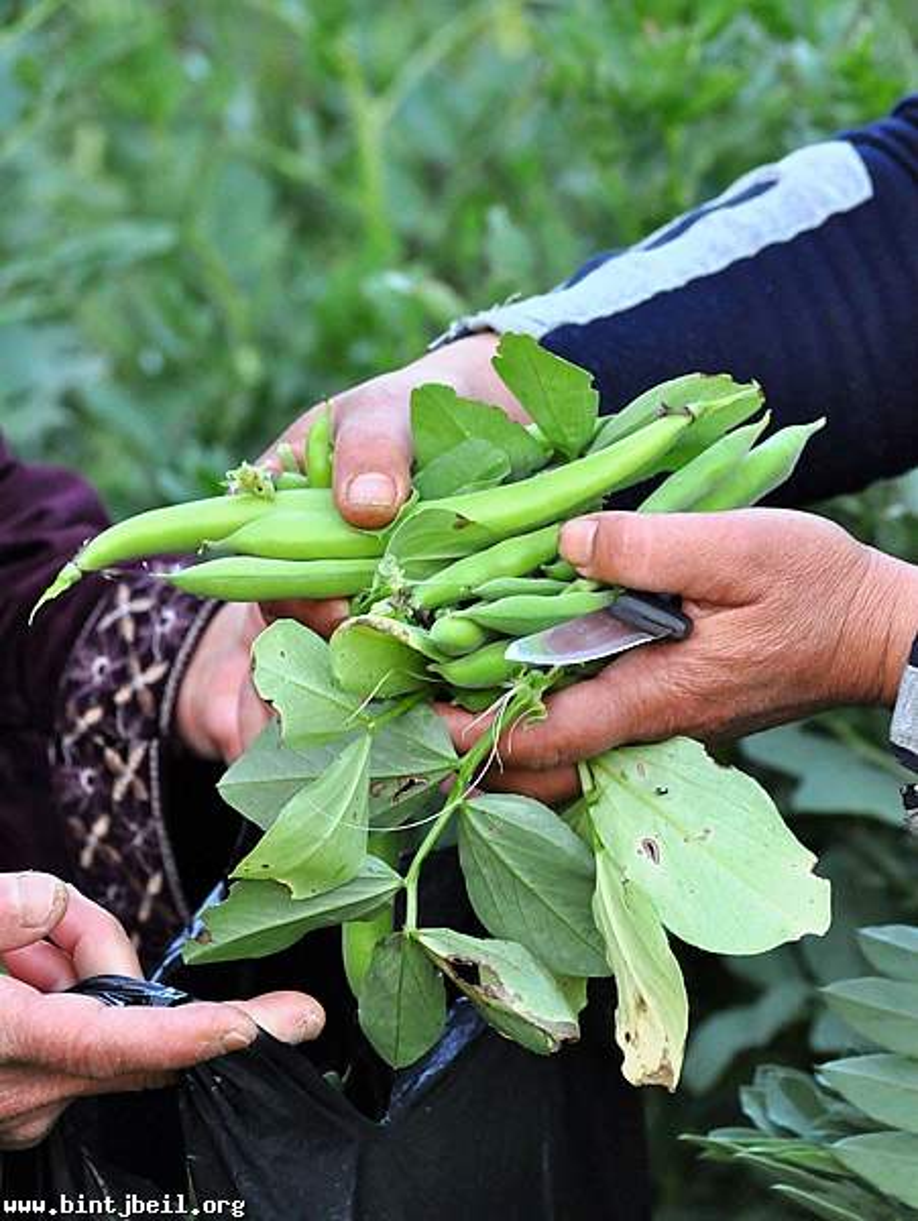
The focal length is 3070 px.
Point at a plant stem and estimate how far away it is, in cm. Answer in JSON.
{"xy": [463, 788], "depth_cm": 102.1}
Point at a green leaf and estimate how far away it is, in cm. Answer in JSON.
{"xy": [707, 849], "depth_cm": 99.9}
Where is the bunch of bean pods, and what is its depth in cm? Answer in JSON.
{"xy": [454, 538], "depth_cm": 102.9}
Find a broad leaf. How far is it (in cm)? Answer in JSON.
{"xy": [642, 979], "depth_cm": 98.8}
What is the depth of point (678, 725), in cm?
104.6
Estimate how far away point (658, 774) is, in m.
1.031
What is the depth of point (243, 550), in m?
1.054
